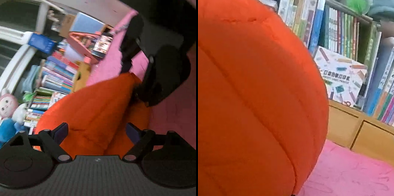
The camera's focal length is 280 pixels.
Q1. I want the one farther from the camera, the spot at (x=370, y=161) or the pink rabbit-print blanket at (x=371, y=188). Reply in plain English.
A1. The spot at (x=370, y=161), it's more distant.

Q2. Quick one: depth of the spot at (x=363, y=83)? (in centimetres) Round it. Reply in plain English.
A2. Roughly 59 centimetres from the viewpoint.

Q3. How far is the spot at (x=225, y=98) from where the picture was taken? (in centimetres) Round it. Reply in plain English.
A3. Around 13 centimetres.

Q4. What distance is the spot at (x=337, y=36) from the camera at? (in centimetres) Round it. Reply in plain English.
A4. Roughly 63 centimetres from the viewpoint.

Q5. Please tell me the depth of the spot at (x=361, y=88) as seen from the camera. (in centimetres) Round it. Reply in plain English.
A5. Close to 59 centimetres.

Q6. Could you estimate how far the spot at (x=332, y=101) is from the camera? (in centimetres) Round it. Reply in plain English.
A6. Close to 56 centimetres.

Q7. how far away is the spot at (x=225, y=98) from the spot at (x=382, y=48)
(in centimetres) Round it. Reply in plain English.
A7. Close to 54 centimetres.

